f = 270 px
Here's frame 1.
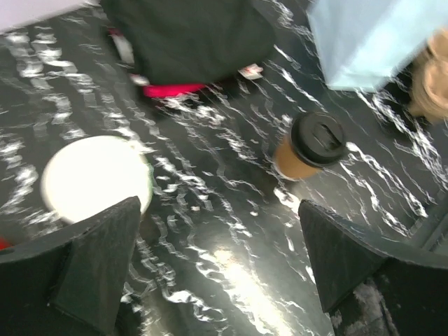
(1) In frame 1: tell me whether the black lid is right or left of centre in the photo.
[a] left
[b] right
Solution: b
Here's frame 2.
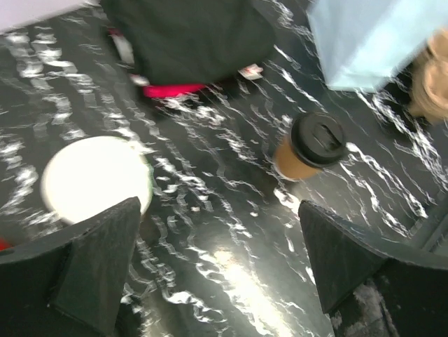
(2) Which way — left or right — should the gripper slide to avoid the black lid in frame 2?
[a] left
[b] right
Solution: a
